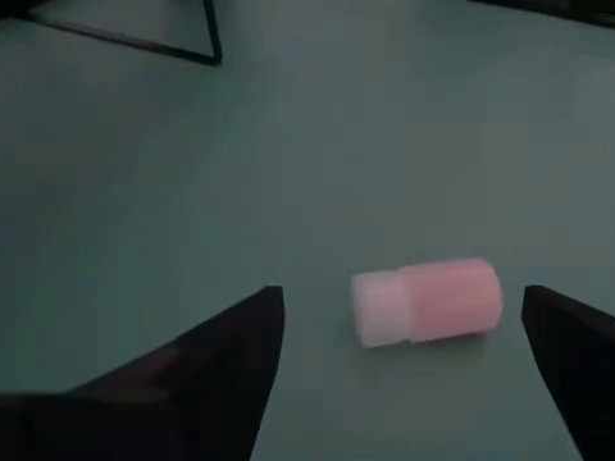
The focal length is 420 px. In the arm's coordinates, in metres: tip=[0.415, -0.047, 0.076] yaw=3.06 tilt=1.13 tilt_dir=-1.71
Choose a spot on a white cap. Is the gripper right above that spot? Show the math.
White cap: pixel (382, 302)
Going straight down, the gripper lands at: (370, 419)
Offset right in the image ~ 0.001 m
Offset up in the image ~ 0.037 m
Image right, in the arm's axes = (cos(yaw), sin(yaw)) = (cos(3.06), sin(3.06)) = (-0.997, 0.082)
Image up, in the arm's axes = (-sin(yaw), cos(yaw)) = (-0.082, -0.997)
Move = offset right * image right + offset up * image up = 0.001 * (-0.997, 0.082) + 0.037 * (-0.082, -0.997) = (-0.004, -0.037) m
New position = tip + move = (0.415, -0.047) + (-0.004, -0.037) = (0.411, -0.084) m
Length of the move = sqrt((-0.004)**2 + (-0.037)**2) = 0.037 m
Lined up (within 0.02 m)? 0.037 >= 0.02, so no
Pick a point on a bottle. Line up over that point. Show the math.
Bottle: pixel (431, 301)
Going straight down, the gripper lands at: (370, 419)
Offset right in the image ~ 0.022 m
Offset up in the image ~ 0.040 m
Image right, in the arm's axes = (cos(yaw), sin(yaw)) = (cos(3.06), sin(3.06)) = (-0.997, 0.082)
Image up, in the arm's axes = (-sin(yaw), cos(yaw)) = (-0.082, -0.997)
Move = offset right * image right + offset up * image up = 0.022 * (-0.997, 0.082) + 0.040 * (-0.082, -0.997) = (-0.025, -0.038) m
New position = tip + move = (0.415, -0.047) + (-0.025, -0.038) = (0.390, -0.085) m
Length of the move = sqrt((-0.025)**2 + (-0.038)**2) = 0.045 m
Already lined up (within 0.02 m)? 0.045 >= 0.02, so no
